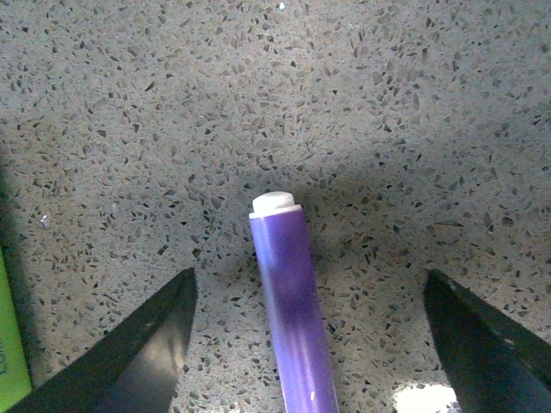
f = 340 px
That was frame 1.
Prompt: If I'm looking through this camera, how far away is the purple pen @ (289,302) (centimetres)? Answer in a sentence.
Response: The depth is 9.6 centimetres.

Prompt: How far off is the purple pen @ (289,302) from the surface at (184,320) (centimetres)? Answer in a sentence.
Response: It comes to 2.9 centimetres.

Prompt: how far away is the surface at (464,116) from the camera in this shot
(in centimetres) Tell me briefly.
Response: 10.2 centimetres or so.

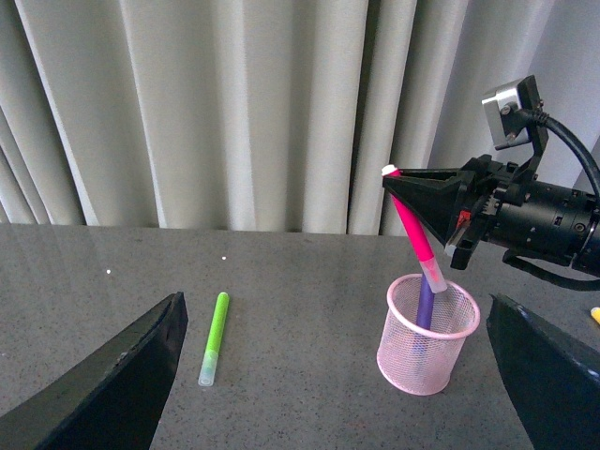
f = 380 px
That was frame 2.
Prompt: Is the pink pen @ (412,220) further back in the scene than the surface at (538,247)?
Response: yes

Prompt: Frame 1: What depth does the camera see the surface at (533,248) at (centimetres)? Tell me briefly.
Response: Roughly 10.1 centimetres.

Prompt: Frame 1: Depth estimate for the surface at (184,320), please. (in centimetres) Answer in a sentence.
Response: It's 9.4 centimetres away.

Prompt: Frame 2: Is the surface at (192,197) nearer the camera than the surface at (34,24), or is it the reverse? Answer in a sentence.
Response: Pretty sure it's the surface at (34,24).

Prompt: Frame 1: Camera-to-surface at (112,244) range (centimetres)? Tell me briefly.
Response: About 11.1 centimetres from the camera.

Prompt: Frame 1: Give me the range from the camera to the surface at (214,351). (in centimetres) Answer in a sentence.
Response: That's 10.8 centimetres.

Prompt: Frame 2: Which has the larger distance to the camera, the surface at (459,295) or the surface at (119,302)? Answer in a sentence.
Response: The surface at (119,302) sits farther back.

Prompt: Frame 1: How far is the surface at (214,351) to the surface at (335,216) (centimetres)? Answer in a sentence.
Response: I get 5.7 centimetres.

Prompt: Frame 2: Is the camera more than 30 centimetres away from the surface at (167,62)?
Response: yes

